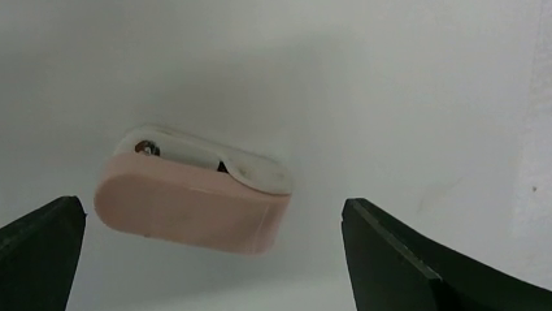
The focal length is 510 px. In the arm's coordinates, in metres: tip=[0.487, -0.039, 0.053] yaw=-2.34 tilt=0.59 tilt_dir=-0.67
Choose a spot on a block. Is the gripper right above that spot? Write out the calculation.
Block: pixel (191, 201)
Going straight down, the gripper lands at: (215, 193)
Offset right in the picture ≈ -0.007 m
Offset up in the picture ≈ -0.001 m
Picture right, in the arm's axes = (cos(yaw), sin(yaw)) = (cos(-2.34), sin(-2.34)) = (-0.696, -0.718)
Picture up, in the arm's axes = (-sin(yaw), cos(yaw)) = (0.718, -0.696)
Move = offset right × picture right + offset up × picture up = -0.007 × (-0.696, -0.718) + (-0.001) × (0.718, -0.696) = (0.004, 0.006) m
Goal = tip + move = (0.487, -0.039) + (0.004, 0.006) = (0.491, -0.033) m
Length of the move = √(0.004² + 0.006²) = 0.007 m
Lined up (within 0.02 m)? 0.007 < 0.02, so yes
